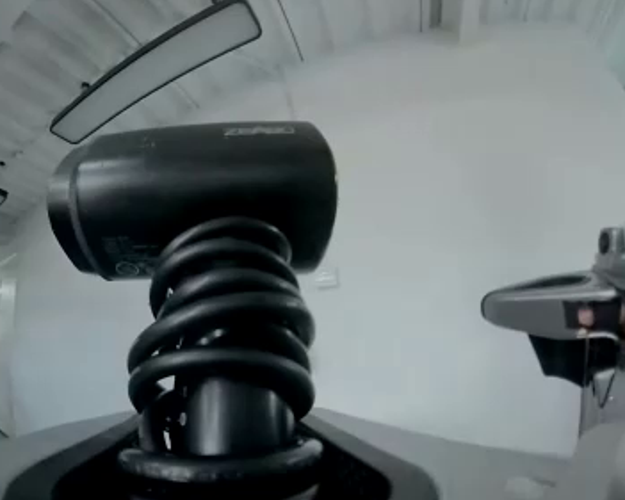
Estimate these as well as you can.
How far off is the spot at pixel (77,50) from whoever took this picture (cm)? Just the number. 90.8
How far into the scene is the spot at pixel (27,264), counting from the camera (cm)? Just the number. 172.9
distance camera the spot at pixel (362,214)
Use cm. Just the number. 118.4
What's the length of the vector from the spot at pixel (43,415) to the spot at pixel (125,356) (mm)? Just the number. 1295
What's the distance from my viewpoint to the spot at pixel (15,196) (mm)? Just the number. 1647
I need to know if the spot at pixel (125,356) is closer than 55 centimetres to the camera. no
